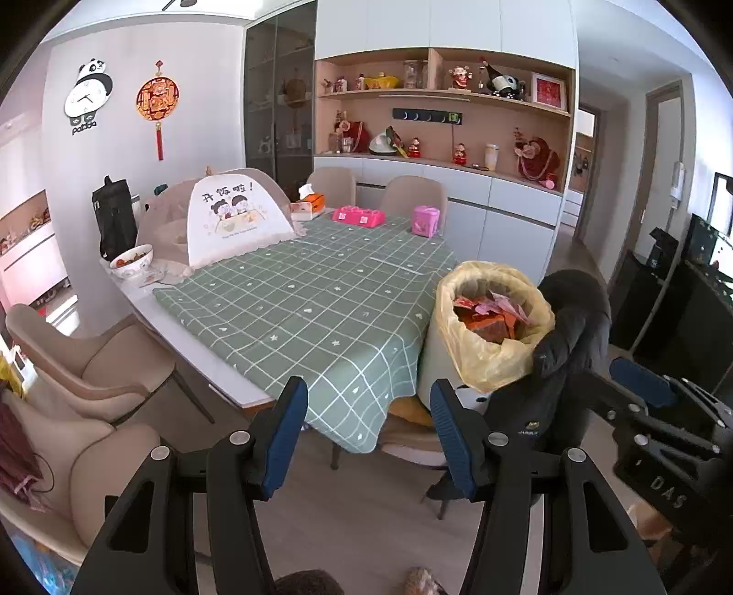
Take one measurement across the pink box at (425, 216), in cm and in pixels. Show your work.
Actual size ≈ 10.3 cm
Edges: (423, 236), (427, 205)
Size in the image = √((427 - 423)² + (236 - 205)²) = 31 px
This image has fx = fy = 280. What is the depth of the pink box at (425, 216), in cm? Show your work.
Depth = focal length × actual size / size in the image = 280 × 10.3 / 31 = 93.0 cm
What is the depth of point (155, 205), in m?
0.730
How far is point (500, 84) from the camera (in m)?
1.064
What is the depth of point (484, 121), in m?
1.367
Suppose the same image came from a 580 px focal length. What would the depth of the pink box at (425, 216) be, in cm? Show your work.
Depth = focal length × actual size / size in the image = 580 × 10.3 / 31 = 192.7 cm
